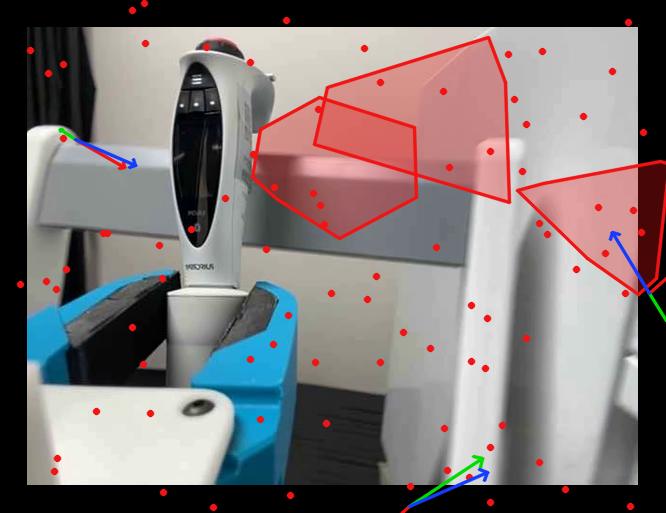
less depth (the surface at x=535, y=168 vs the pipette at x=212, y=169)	the pipette at x=212, y=169
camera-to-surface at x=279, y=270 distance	35.3 inches
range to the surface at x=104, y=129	39.3 inches
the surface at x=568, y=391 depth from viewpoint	7.3 inches
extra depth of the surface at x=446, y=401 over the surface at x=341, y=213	3.8 inches
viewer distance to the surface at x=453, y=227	7.8 inches
